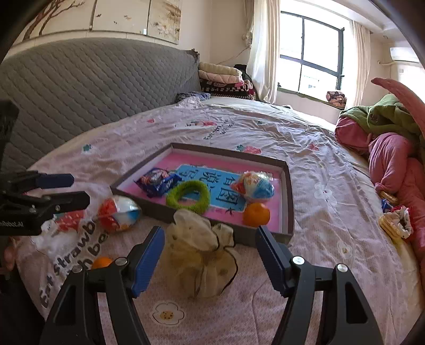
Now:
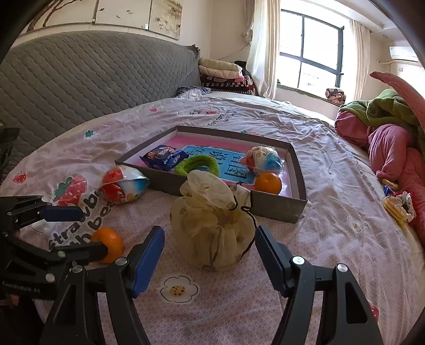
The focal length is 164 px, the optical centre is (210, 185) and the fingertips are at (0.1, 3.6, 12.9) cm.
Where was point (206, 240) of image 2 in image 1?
[190, 276]
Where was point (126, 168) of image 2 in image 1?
[119, 200]
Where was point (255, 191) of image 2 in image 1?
[240, 226]
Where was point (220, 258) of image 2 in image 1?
[202, 292]
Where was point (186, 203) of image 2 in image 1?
[173, 242]
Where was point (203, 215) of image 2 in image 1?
[188, 255]
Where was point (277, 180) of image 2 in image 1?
[266, 212]
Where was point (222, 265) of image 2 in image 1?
[205, 296]
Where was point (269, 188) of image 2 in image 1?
[256, 220]
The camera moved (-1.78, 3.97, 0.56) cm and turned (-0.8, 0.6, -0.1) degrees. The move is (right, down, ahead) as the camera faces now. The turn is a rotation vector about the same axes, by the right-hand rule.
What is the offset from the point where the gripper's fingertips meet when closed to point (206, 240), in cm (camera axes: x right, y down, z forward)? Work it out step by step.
Match in image 1: (190, 276)
Lens distortion: too large to triangulate
Depth by eye: about 13.4 cm
Right of the camera: about -0.4 cm
Down from the camera: about 4.7 cm
From the fingertips = (right, down, depth) - fingertips = (-0.4, 4.7, 13.4) - (0.1, 3.6, 12.9) = (-0.5, 1.1, 0.5) cm
Between the fingers? maybe
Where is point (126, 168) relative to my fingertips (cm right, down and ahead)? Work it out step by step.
Match in image 1: (119, 200)
Lens distortion: too large to triangulate
Depth by eye: about 19.6 cm
Right of the camera: about -11.2 cm
Down from the camera: about -2.3 cm
From the fingertips = (right, down, depth) - fingertips = (-11.2, -2.3, 19.6) - (0.1, 3.6, 12.9) = (-11.3, -5.9, 6.7) cm
Between the fingers? no
